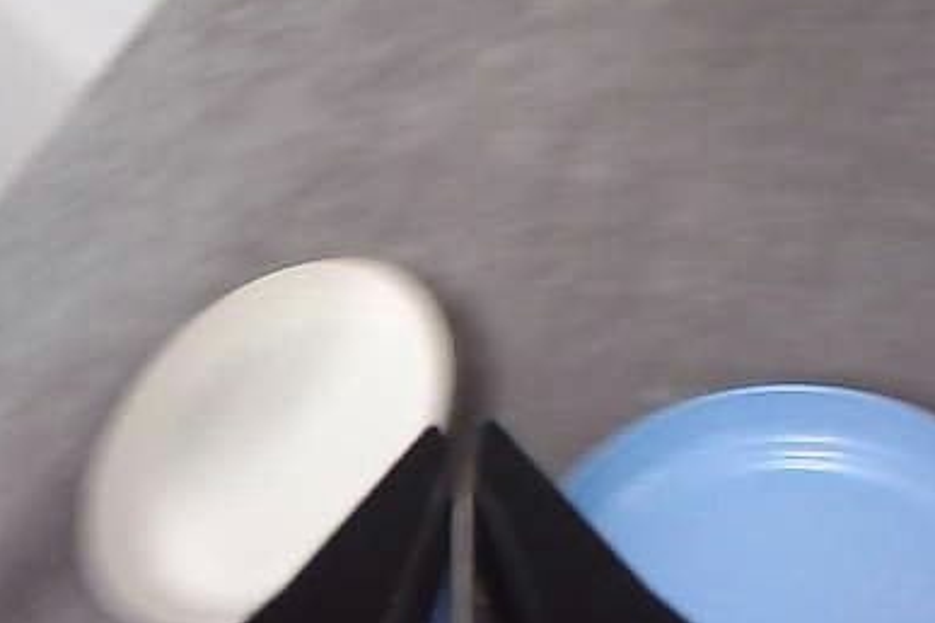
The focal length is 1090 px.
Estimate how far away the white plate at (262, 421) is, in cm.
52.9
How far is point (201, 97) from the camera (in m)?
0.809
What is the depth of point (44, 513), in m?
0.590
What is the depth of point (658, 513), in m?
0.411
